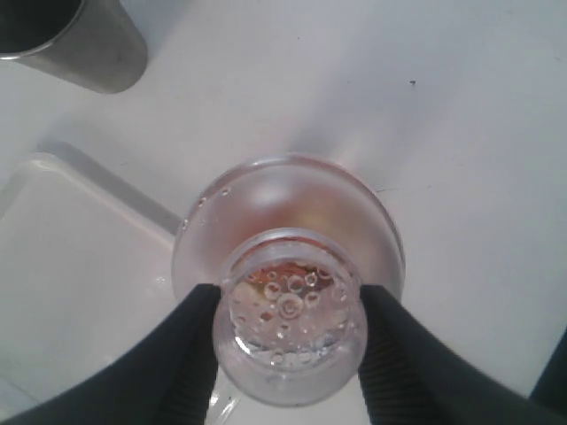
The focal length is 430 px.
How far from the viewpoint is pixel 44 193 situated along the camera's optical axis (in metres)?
0.341

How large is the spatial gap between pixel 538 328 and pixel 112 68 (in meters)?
0.358

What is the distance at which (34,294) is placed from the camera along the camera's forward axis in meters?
0.341

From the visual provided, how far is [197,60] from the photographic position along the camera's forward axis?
34.7 cm

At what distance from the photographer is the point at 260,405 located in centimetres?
6.3

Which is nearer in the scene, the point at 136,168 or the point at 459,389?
the point at 459,389

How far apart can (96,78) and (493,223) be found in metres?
0.303

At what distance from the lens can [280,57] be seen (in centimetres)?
34.4

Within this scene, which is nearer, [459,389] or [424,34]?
[459,389]

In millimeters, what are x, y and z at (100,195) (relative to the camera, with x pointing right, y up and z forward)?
(-141, -2, 340)

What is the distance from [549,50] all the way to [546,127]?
5.9 centimetres

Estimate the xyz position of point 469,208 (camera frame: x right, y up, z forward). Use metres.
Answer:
(0.142, -0.012, 0.332)

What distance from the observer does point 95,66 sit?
0.918 ft

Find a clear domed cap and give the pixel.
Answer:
(288, 199)

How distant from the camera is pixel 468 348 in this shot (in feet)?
1.077

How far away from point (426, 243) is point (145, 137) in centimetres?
23.3

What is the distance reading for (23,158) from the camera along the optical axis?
34.9 centimetres
